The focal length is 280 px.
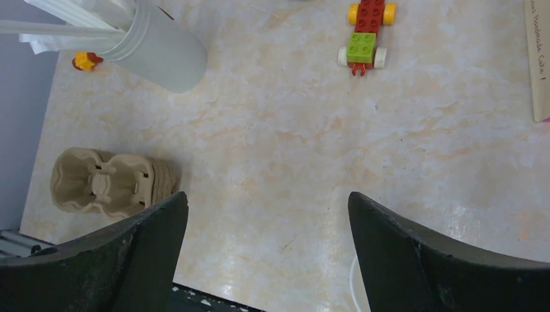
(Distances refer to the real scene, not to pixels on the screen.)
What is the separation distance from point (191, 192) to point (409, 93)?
0.365 meters

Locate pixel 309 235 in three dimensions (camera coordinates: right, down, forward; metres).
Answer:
(0.048, 0.108, 0.391)

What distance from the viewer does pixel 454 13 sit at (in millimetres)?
366

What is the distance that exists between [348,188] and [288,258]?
0.428ft

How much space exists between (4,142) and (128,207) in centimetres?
43.0

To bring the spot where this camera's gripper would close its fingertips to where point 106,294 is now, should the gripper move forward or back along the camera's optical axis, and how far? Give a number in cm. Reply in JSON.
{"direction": "back", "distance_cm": 7.4}

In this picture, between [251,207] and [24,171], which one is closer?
[251,207]

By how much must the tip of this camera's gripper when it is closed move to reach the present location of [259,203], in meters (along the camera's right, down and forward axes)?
(-0.021, 0.048, 0.277)

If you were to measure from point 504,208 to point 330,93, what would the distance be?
25.5cm

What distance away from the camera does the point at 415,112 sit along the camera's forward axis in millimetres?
366

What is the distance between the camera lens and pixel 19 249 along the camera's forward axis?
0.606 meters

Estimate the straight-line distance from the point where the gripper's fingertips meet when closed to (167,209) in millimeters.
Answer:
52

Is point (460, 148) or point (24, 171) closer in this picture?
point (460, 148)

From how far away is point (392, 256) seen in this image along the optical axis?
95 millimetres

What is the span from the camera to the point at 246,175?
0.439m

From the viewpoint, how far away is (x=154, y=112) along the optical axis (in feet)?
1.729

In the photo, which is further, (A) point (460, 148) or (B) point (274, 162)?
(B) point (274, 162)

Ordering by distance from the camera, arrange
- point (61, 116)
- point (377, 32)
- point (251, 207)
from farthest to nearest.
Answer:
point (61, 116) > point (251, 207) > point (377, 32)

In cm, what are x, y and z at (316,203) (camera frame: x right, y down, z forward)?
(5.7, 6.3, 39.4)

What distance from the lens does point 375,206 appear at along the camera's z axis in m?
0.120

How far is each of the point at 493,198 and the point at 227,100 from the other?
0.395 metres

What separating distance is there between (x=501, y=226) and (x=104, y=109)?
2.263 feet

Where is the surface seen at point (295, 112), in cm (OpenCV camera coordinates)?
(3.0, -6.8, 42.6)

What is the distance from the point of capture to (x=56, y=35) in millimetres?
337

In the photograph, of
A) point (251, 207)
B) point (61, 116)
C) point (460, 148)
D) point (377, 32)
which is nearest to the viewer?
point (460, 148)

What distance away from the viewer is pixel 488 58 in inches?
13.60

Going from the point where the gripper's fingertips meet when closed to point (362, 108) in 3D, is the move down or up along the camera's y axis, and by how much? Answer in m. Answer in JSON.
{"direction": "up", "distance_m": 0.089}
